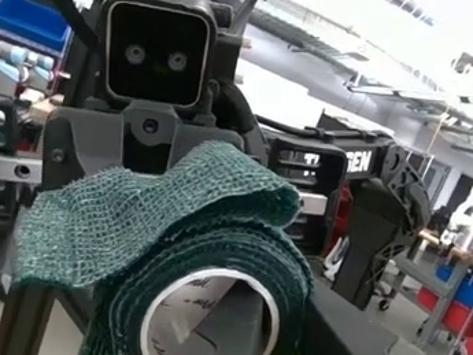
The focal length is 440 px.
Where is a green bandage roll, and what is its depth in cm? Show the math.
Pixel: (156, 239)
Edges: (16, 251), (310, 276)
Apparent size = sqrt((310 - 16)^2 + (276 - 251)^2) = 295 px
Actual size: about 6.3 cm
Distance from the camera = focal length * actual size / apparent size = 440 * 6.3 / 295 = 9.4 cm
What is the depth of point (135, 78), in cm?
19.9
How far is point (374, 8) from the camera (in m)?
4.28
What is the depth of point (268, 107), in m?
4.77
